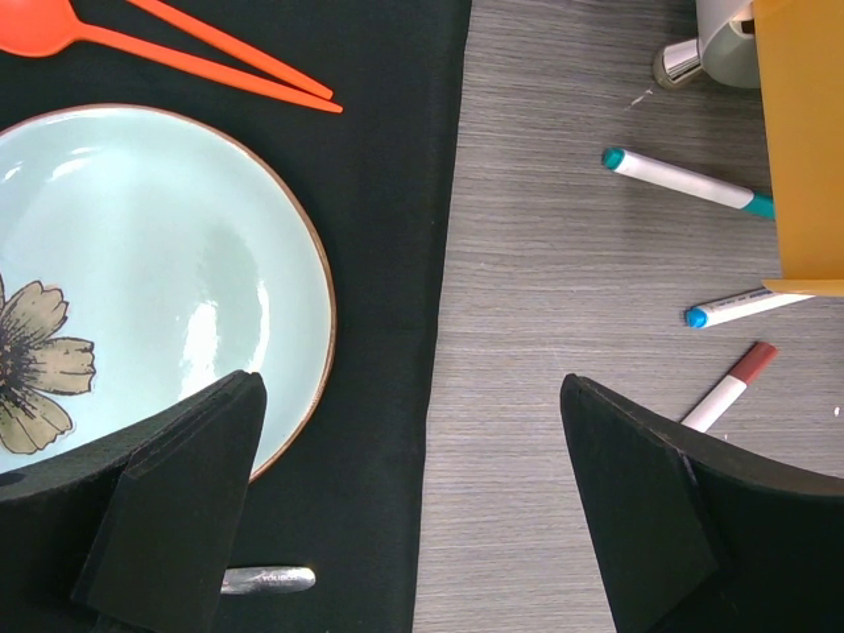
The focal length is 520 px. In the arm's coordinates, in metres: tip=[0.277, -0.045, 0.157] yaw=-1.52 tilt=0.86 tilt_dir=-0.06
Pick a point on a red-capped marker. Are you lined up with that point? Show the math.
Red-capped marker: pixel (748, 368)
Going straight down, the gripper lands at: (381, 346)
Gap right in the image: about 0.225 m
Gap up in the image: about -0.016 m
Image right, in the arm's axes = (cos(yaw), sin(yaw)) = (cos(-1.52), sin(-1.52)) = (0.051, -0.999)
Image up, in the arm's axes = (-sin(yaw), cos(yaw)) = (0.999, 0.051)
Move = gap right * image right + gap up * image up = 0.225 * (0.051, -0.999) + (-0.016) * (0.999, 0.051) = (-0.005, -0.226) m
New position = tip + move = (0.277, -0.045) + (-0.005, -0.226) = (0.272, -0.271) m
Distance to move = sqrt((-0.005)^2 + (-0.226)^2) = 0.226 m
Lined up (within 0.02 m)? 0.226 >= 0.02, so no
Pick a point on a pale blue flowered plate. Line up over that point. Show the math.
Pale blue flowered plate: pixel (165, 264)
Going straight down, the gripper lands at: (381, 346)
Gap right in the image: about -0.110 m
Gap up in the image: about 0.043 m
Image right, in the arm's axes = (cos(yaw), sin(yaw)) = (cos(-1.52), sin(-1.52)) = (0.051, -0.999)
Image up, in the arm's axes = (-sin(yaw), cos(yaw)) = (0.999, 0.051)
Move = gap right * image right + gap up * image up = -0.110 * (0.051, -0.999) + 0.043 * (0.999, 0.051) = (0.037, 0.112) m
New position = tip + move = (0.277, -0.045) + (0.037, 0.112) = (0.314, 0.067) m
Distance to move = sqrt(0.037^2 + 0.112^2) = 0.118 m
Lined up to begin with (within 0.02 m)? 0.118 >= 0.02, so no
